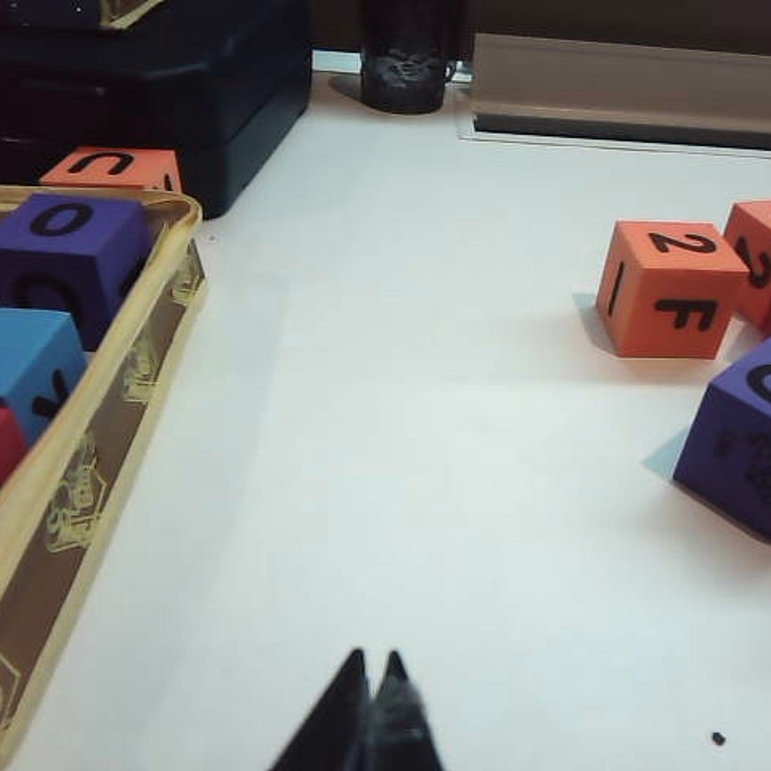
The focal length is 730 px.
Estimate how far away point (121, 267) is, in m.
0.322
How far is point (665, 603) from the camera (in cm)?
24.9
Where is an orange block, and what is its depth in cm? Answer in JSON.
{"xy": [672, 277], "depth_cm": 33.7}
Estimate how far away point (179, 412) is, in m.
0.305
